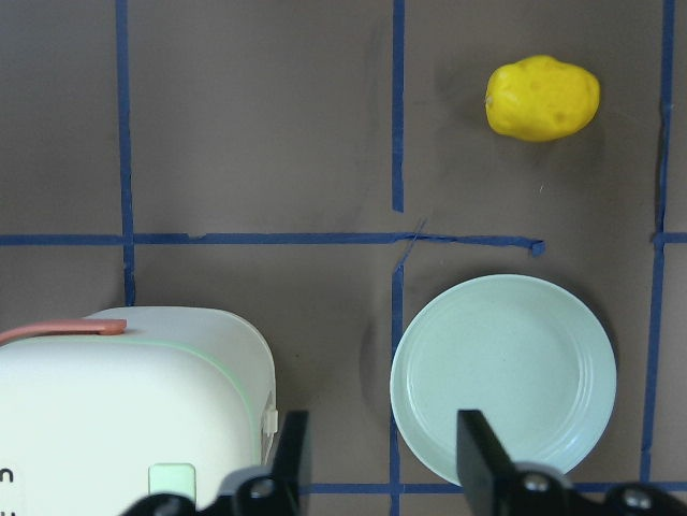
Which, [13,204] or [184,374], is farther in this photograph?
[13,204]

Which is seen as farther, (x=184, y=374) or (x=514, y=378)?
(x=514, y=378)

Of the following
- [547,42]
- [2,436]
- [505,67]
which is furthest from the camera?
[547,42]

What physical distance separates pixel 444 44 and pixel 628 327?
1.004 ft

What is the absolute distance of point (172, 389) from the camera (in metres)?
0.282

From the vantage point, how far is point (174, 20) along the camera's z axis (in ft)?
1.419

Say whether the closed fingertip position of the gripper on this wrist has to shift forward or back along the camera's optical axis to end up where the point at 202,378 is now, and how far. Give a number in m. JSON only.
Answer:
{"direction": "forward", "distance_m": 0.131}

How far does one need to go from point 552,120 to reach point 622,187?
0.369 feet

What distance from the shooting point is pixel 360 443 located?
0.468 meters

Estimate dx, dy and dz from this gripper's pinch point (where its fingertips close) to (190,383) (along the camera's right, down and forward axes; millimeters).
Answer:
(-103, 14, 127)

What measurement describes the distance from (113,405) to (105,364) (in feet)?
0.077

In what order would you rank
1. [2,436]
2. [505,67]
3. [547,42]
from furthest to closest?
[547,42] → [505,67] → [2,436]

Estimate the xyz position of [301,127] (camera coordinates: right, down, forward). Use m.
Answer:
(-0.043, -0.113, 0.441)

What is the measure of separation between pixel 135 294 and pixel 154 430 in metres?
0.207

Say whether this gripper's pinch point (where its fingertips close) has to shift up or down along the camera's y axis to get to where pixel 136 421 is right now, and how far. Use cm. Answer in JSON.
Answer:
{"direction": "down", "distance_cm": 3.4}

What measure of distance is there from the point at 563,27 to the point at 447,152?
14.6 centimetres

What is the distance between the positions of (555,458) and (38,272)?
50.4cm

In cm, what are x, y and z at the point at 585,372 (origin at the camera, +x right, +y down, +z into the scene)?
(21.3, 10.6, 44.8)

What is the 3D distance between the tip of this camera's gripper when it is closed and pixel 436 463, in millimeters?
321

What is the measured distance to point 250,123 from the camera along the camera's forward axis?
17.34 inches

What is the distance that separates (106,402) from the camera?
27.9 cm

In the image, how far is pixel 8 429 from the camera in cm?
27.9

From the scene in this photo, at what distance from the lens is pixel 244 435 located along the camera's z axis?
29.7cm

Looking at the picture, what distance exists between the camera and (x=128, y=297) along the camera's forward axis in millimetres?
456

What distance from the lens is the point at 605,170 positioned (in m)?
0.443

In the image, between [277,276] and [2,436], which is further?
[277,276]

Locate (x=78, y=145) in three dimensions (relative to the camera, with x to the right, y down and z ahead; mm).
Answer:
(-243, -97, 443)
